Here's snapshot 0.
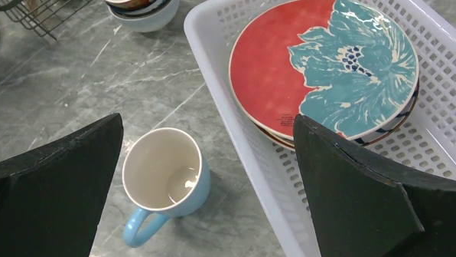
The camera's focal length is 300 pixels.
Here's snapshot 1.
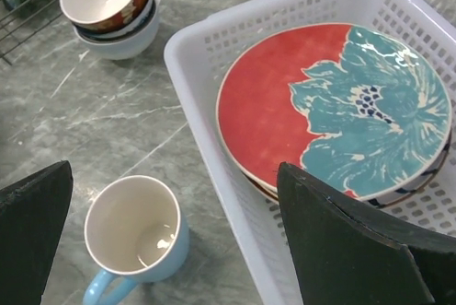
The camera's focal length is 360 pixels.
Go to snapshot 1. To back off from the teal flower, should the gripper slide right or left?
left
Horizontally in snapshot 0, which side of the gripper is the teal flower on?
right
